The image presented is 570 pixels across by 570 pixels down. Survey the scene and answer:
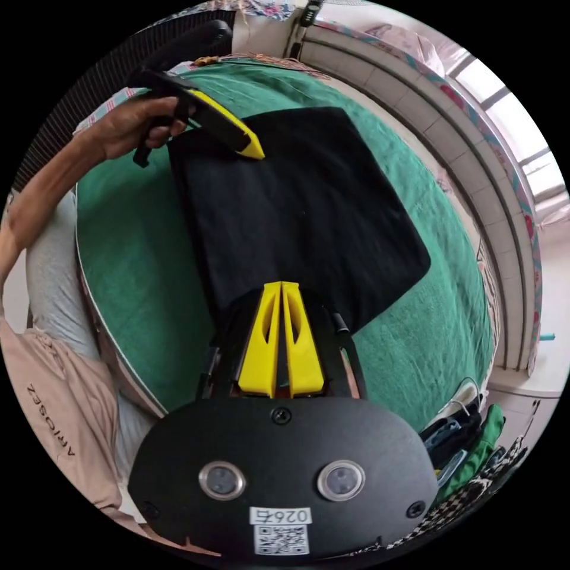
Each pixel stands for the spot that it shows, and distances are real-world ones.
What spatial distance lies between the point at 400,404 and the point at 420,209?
0.502m

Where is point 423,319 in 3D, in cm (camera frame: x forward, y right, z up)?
(31.1, 31.6, -6.6)

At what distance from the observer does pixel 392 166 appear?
13.43 inches

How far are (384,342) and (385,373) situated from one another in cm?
6.9

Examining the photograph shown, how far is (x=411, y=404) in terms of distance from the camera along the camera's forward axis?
0.976 ft

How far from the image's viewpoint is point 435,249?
341 millimetres

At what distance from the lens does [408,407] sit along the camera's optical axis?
29.6 cm

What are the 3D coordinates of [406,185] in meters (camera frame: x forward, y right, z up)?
(0.343, 0.331, 0.293)

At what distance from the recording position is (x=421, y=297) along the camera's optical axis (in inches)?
12.39

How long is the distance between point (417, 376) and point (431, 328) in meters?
0.121

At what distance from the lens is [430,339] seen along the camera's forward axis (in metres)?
0.311

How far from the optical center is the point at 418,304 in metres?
0.311

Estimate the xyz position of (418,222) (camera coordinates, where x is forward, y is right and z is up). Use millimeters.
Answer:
(338, 341, 179)

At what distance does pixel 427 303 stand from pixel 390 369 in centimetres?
17.9

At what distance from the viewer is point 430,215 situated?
13.69 inches

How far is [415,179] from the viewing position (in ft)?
1.146
